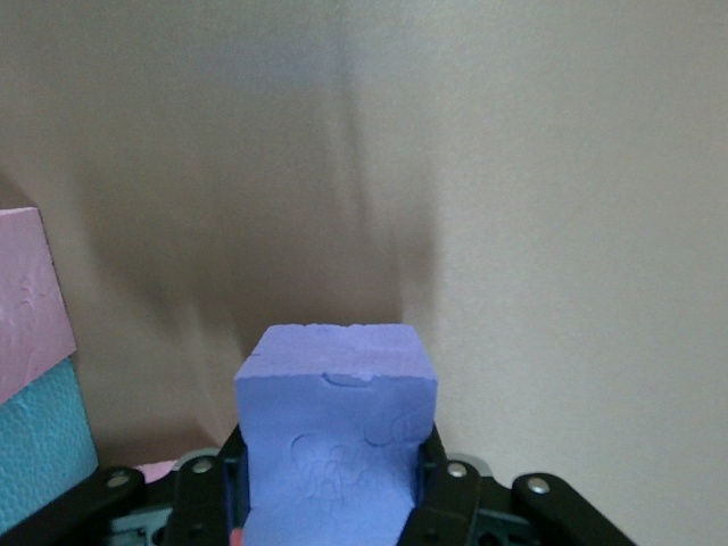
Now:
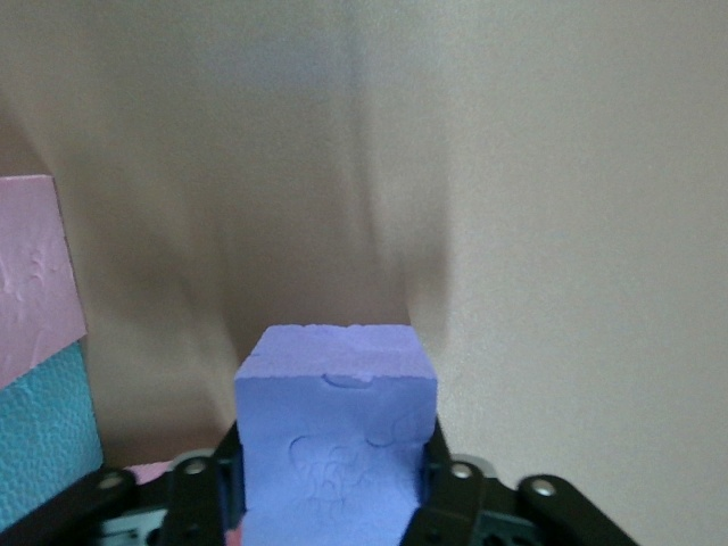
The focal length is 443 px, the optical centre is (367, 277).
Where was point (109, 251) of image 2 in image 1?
[94, 274]
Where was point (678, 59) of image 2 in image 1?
[614, 81]
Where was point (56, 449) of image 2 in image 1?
[52, 456]
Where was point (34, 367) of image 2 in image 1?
[28, 384]
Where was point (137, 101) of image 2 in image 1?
[111, 137]
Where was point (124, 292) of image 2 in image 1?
[109, 311]
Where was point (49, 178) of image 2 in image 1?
[34, 209]
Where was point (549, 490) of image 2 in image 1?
on the gripper
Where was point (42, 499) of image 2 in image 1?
[41, 502]
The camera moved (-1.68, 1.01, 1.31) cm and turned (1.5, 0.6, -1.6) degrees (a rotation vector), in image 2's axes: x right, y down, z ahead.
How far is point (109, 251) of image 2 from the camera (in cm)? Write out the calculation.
In image 1: (94, 274)
Lens distortion: small
Corrected for the turn = (94, 274) rotated by (-1.5, -0.6, 1.6) degrees = (88, 278)
Parallax in y = 278 - 251 = 27 px
Pixels from centre = 278 - 277 = 1 px
Depth = (focal length × move down - pixels from centre × move ahead) / parallax = (443 × 1.01 - 1 × 1.31) / 27 = (447.43 - 1.31) / 27 = 446.12 / 27 = 16.5 cm
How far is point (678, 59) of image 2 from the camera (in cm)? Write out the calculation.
In image 1: (614, 81)
Lens distortion: small
Corrected for the turn = (614, 81) rotated by (-1.5, -0.6, 1.6) degrees = (610, 103)
Parallax in x = 610 - 678 = -68 px
Pixels from centre = 610 - 367 = 243 px
Depth = (focal length × move right - pixels from centre × move ahead) / parallax = (443 × (-1.68) - 243 × 1.31) / (-68) = (-744.24 - 318.33) / (-68) = -1062.57 / (-68) = 15.6 cm
